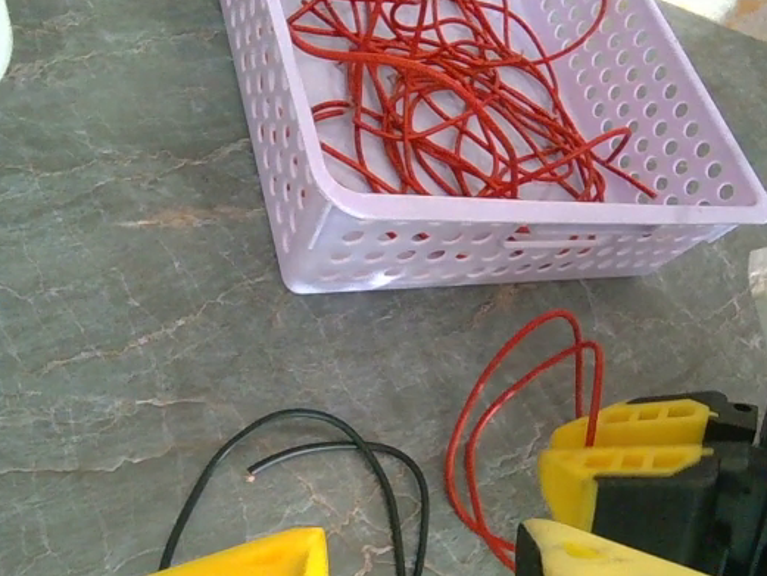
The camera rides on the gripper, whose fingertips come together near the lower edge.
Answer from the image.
Seen from the gripper's frame, the fingertips reach the white perforated plastic basket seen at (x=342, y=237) by moving 1.2 inches to the left, 0.5 inches up and 5.5 inches forward.
